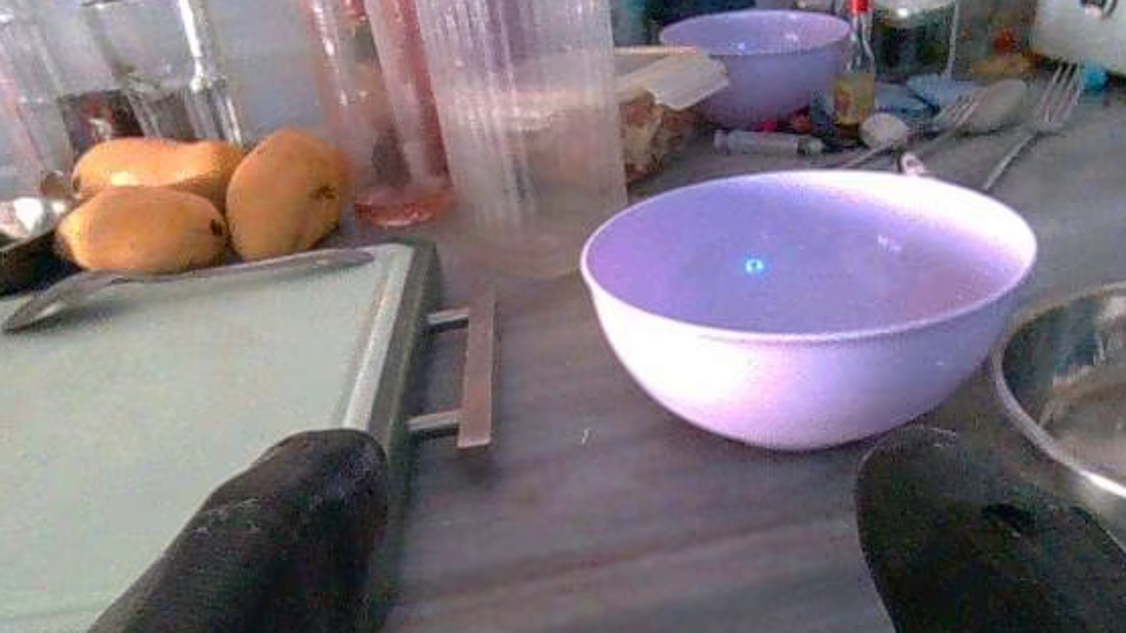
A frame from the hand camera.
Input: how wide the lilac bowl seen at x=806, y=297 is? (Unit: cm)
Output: 11.6 cm
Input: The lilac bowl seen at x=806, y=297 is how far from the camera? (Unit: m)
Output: 0.306 m
